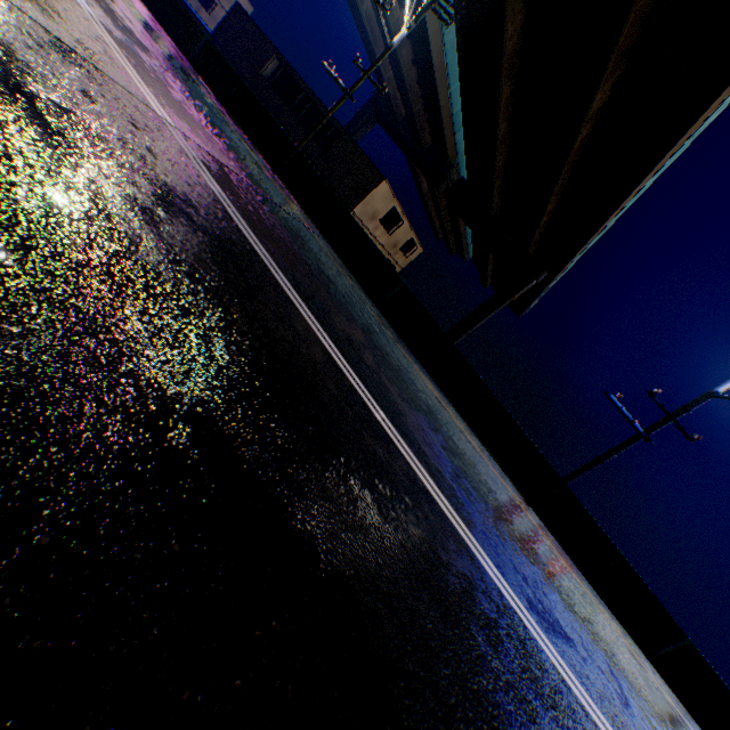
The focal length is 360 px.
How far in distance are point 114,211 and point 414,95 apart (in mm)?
44537

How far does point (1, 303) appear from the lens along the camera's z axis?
192 cm

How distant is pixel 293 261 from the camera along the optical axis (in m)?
7.70

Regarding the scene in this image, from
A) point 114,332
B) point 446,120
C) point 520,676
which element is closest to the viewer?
point 114,332

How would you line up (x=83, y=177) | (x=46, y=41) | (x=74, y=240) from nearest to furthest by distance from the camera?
(x=74, y=240)
(x=83, y=177)
(x=46, y=41)

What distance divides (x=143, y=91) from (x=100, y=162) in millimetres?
4546

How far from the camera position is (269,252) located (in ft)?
21.9

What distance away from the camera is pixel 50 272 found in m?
2.31

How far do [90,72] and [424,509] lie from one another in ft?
25.3

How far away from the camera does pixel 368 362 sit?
7.31 metres

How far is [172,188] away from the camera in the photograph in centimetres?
489

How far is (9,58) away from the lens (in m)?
3.64

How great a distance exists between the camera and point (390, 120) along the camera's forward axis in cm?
4884

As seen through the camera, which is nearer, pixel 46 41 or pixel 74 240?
pixel 74 240

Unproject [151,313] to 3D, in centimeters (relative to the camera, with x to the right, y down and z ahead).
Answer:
(-167, -40, 285)

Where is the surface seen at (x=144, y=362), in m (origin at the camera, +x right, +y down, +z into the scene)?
(-1.49, -0.02, 2.46)

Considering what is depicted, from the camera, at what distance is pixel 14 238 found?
2.25 metres

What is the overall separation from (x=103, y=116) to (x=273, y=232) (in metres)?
3.61

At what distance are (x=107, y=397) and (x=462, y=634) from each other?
12.0ft

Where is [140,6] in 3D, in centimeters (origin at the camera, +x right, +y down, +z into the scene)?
(-931, -1490, 1516)

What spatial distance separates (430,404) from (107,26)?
11.3 m

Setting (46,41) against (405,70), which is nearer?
(46,41)

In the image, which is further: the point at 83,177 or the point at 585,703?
the point at 585,703
